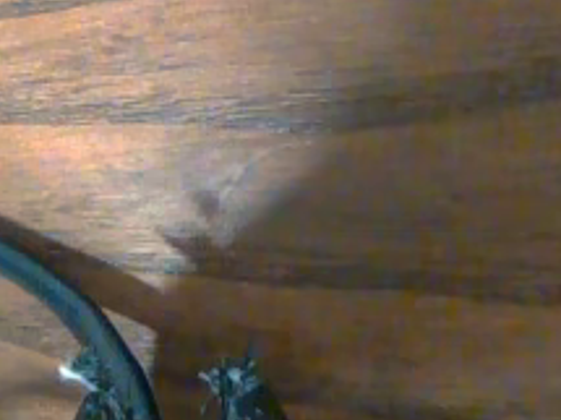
* **the surface at (84, 165) observed depth (cm):** 10.4
* **the surface at (84, 178) depth from viewpoint (cm):** 10.5
* **depth of the surface at (35, 11) (cm):** 10.4
* **line length the surface at (105, 272) to the surface at (84, 178) (cm):** 1.2
* **the surface at (69, 413) observed depth (cm):** 11.1
* **3D dist the surface at (168, 97) to the surface at (35, 11) (cm):** 2.2
* **the surface at (246, 45) observed depth (cm):** 9.5
